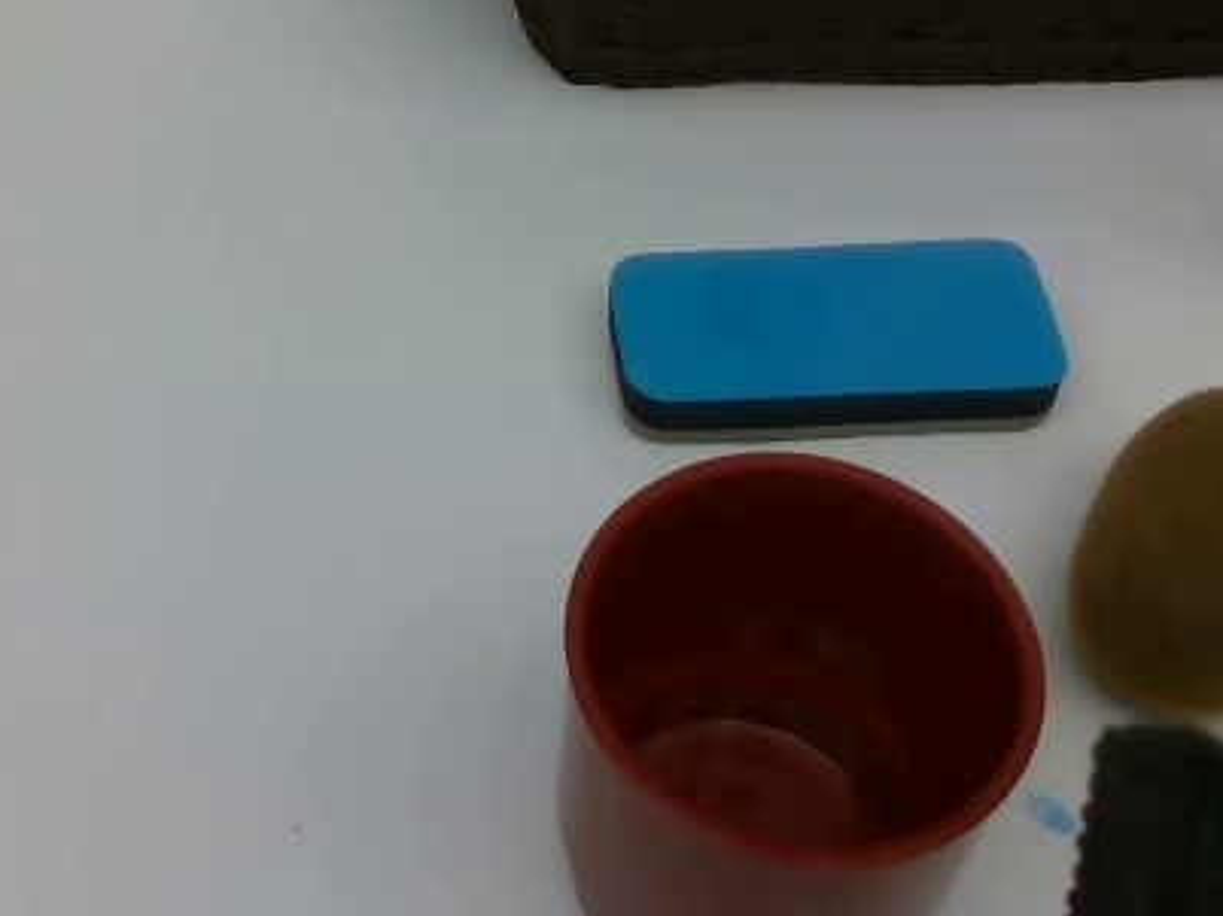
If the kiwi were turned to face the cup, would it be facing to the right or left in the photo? left
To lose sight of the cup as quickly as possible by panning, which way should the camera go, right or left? left
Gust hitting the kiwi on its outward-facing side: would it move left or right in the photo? left
